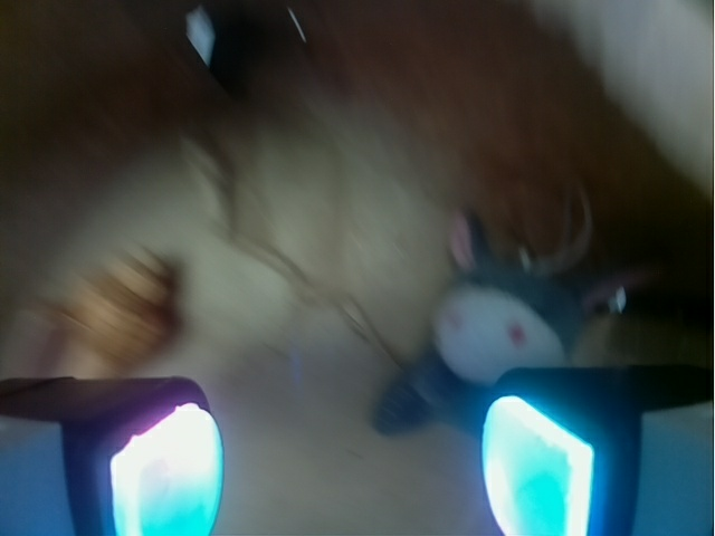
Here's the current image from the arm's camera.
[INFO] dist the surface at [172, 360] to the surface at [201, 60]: 11.0 cm
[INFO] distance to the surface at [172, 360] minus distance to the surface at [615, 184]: 3.2 cm
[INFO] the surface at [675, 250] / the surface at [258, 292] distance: 12.9 cm
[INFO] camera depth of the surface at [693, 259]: 8.7 cm
